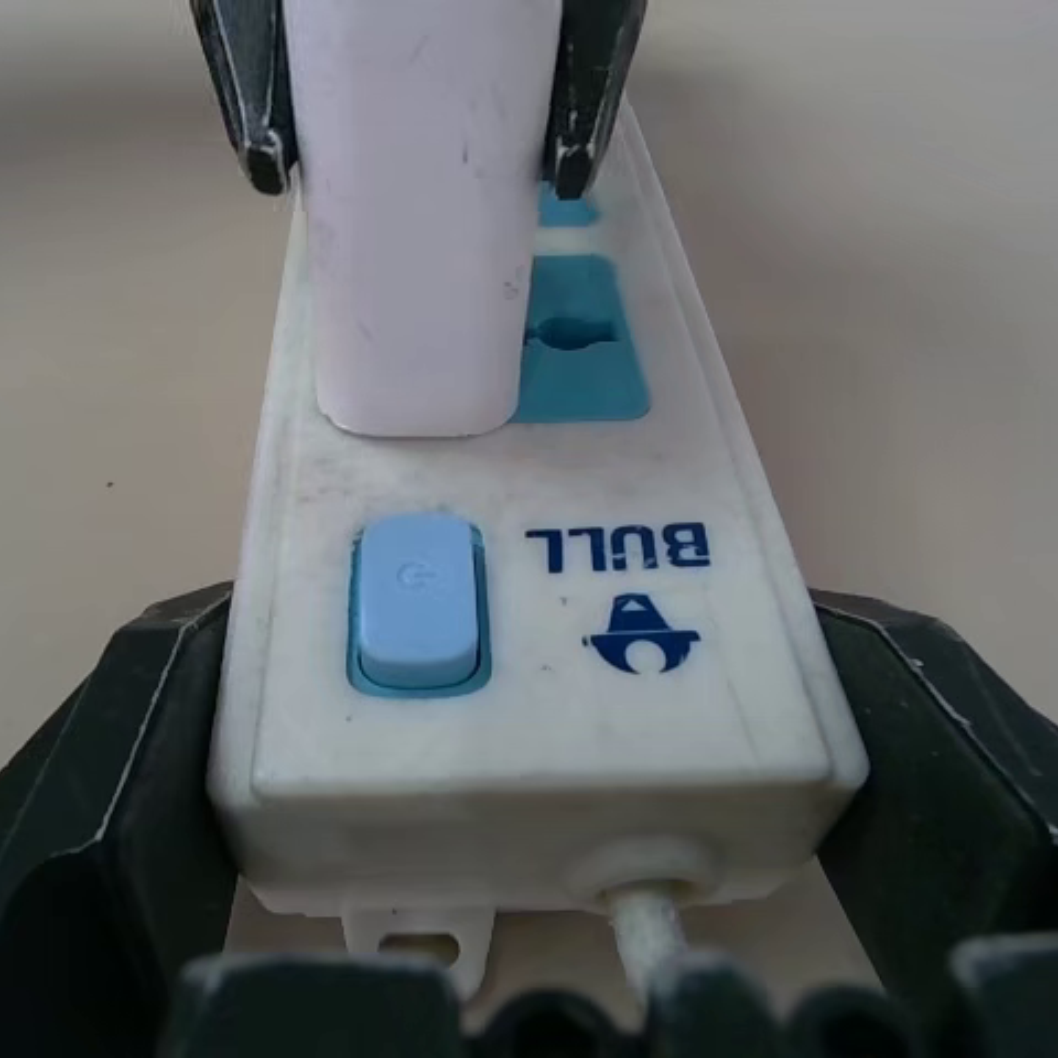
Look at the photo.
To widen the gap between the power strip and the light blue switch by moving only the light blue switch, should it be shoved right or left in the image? left
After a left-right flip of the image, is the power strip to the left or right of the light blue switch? left
